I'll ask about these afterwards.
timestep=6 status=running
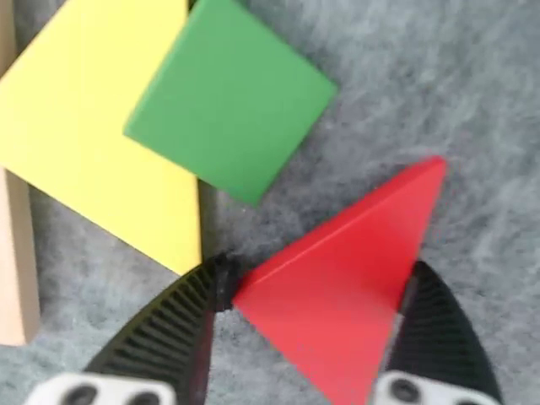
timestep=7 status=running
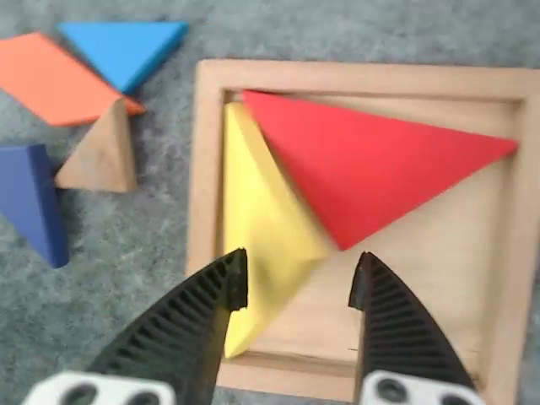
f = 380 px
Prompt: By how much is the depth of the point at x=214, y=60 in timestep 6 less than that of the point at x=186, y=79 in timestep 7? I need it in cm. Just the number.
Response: 6.6

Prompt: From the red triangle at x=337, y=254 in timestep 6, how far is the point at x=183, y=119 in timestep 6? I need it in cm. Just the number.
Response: 5.2

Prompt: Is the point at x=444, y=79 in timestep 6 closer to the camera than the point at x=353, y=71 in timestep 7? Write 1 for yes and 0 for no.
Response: 1

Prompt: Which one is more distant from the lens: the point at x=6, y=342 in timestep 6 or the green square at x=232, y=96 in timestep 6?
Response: point at x=6, y=342 in timestep 6

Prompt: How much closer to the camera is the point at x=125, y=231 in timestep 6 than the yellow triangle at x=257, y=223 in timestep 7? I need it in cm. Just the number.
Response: 2.4

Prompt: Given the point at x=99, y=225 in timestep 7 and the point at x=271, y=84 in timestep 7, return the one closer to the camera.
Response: point at x=271, y=84 in timestep 7

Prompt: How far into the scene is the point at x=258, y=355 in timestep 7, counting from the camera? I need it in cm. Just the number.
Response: 14.9

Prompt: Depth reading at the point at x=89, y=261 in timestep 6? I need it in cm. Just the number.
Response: 11.7

